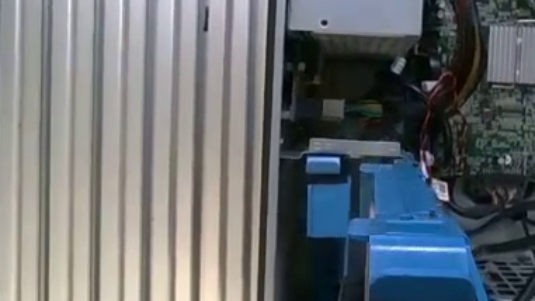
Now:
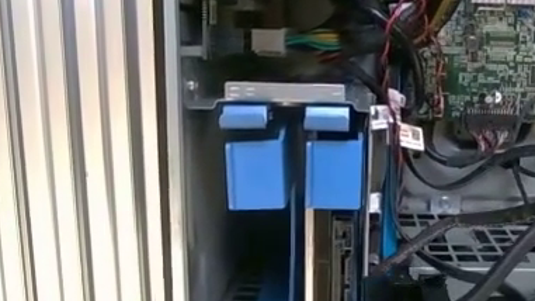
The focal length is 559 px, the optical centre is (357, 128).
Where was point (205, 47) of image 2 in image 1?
[292, 111]
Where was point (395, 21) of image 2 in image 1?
[433, 96]
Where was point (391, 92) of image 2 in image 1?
[422, 152]
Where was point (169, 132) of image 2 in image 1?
[269, 175]
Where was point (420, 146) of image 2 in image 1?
[446, 198]
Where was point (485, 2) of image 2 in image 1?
[497, 81]
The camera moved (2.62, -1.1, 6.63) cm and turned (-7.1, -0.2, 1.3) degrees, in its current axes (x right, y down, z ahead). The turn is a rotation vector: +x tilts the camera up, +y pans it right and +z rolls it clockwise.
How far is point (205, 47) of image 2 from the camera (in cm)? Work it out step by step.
Same point in image 1: (292, 111)
Lens distortion: small
Without the rotation = (292, 111) rotated by (7.1, 0.2, -1.3) degrees = (292, 43)
Disparity in x = 292 - 205 = 87 px
Pixels from centre = 292 - 357 = -65 px
Depth = (focal length * move right - pixels from centre * move ahead) / disparity = (559 * 2.62 - (-65) * 6.63) / 87 = (1464.58 - (-430.95)) / 87 = 1895.53 / 87 = 21.8 cm
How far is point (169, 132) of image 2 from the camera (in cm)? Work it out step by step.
Same point in image 1: (269, 175)
Lens distortion: small
Without the rotation = (269, 175) rotated by (7.1, 0.2, -1.3) degrees = (272, 108)
Disparity in x = 272 - 169 = 103 px
Pixels from centre = 272 - 357 = -85 px
Depth = (focal length * move right - pixels from centre * move ahead) / disparity = (559 * 2.62 - (-85) * 6.63) / 103 = (1464.58 - (-563.55)) / 103 = 2028.13 / 103 = 19.7 cm
